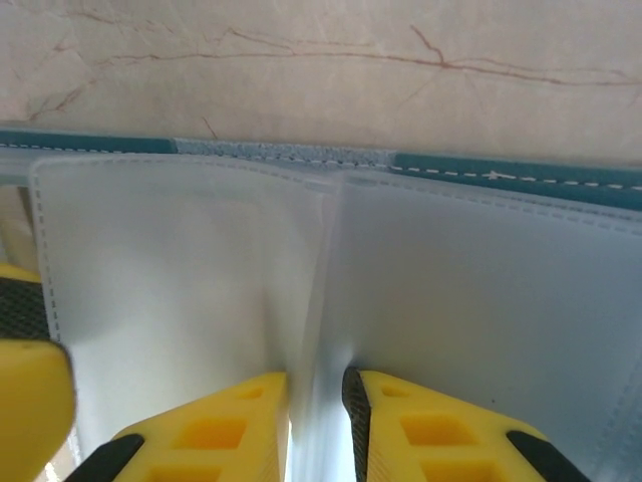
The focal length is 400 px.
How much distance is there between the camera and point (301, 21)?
66 millimetres

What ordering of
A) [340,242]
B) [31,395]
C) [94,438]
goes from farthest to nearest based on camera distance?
[94,438]
[340,242]
[31,395]

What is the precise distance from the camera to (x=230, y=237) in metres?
0.082

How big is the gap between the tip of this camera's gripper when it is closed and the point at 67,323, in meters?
0.066

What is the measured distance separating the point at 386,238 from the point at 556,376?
42mm

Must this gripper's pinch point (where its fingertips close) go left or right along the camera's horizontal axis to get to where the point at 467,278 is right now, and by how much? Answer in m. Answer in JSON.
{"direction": "right", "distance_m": 0.027}

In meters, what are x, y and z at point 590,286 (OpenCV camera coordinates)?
(0.048, 0.008, 0.068)

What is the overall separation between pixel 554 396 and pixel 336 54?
0.249 feet

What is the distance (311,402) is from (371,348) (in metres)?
0.020

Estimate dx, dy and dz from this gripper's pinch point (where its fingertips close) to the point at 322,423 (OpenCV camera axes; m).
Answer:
(0.000, 0.007, -0.002)

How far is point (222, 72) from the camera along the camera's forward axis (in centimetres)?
7.3

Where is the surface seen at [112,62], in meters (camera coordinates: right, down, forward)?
(-0.041, -0.036, 0.079)

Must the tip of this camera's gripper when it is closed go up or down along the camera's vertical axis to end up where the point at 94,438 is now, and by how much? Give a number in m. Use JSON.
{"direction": "down", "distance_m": 0.020}

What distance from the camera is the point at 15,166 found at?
0.087 m

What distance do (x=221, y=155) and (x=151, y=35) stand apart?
25 millimetres

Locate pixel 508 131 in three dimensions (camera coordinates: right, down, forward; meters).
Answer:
(0.032, -0.018, 0.065)

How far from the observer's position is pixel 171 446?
0.060m

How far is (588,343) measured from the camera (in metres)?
0.071

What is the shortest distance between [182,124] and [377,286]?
51mm

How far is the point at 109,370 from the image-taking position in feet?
0.329

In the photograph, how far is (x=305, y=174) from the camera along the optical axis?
0.243ft

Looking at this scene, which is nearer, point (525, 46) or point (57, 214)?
point (525, 46)

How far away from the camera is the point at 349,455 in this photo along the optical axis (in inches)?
3.65

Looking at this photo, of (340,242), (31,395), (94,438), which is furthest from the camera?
(94,438)

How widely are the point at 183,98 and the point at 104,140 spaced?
0.023 metres

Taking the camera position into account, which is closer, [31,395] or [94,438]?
[31,395]
